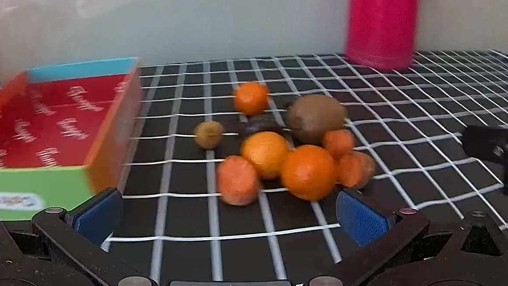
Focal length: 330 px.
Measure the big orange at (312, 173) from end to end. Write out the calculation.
Physical size: about 4.3 cm
Edge pixels: (283, 163), (336, 182)
Size in pixels = sqrt((336 - 283)^2 + (182 - 163)^2) = 56 px
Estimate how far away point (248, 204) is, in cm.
24.5
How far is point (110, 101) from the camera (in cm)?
41.1
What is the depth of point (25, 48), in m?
0.55
